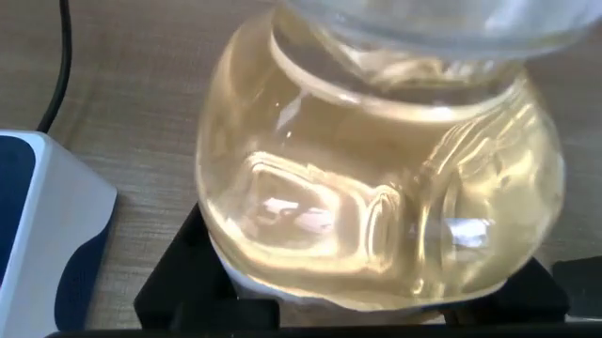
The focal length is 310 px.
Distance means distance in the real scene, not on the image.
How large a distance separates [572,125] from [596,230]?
0.090 metres

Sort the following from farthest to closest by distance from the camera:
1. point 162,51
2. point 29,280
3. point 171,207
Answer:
point 162,51 > point 171,207 > point 29,280

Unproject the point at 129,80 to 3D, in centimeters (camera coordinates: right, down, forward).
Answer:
(-12.3, -6.2, 21.8)

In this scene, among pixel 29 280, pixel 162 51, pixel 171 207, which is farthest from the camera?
pixel 162 51

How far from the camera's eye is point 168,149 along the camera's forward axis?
0.652 ft

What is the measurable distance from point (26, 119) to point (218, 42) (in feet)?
0.456

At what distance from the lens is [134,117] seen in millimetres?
205

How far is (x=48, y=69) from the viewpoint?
0.690ft

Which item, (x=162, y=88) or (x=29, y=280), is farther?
(x=162, y=88)

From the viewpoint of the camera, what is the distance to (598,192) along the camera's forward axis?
0.769 feet

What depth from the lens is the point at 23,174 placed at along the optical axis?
0.420 ft

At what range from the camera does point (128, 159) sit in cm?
19.1

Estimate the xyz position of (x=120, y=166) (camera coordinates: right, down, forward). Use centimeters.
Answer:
(-11.1, 0.0, 18.8)

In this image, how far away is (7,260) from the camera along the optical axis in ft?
0.386

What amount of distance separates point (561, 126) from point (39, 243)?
1.162 ft

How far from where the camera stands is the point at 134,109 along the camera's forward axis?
20.8 centimetres

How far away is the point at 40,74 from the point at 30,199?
5.12 inches

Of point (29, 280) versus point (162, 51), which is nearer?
point (29, 280)

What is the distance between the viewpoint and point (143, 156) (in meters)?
0.194

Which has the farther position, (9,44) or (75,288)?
(9,44)

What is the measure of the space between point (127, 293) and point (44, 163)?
7.5 centimetres

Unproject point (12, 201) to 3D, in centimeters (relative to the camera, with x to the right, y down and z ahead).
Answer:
(-11.8, 1.4, 12.4)
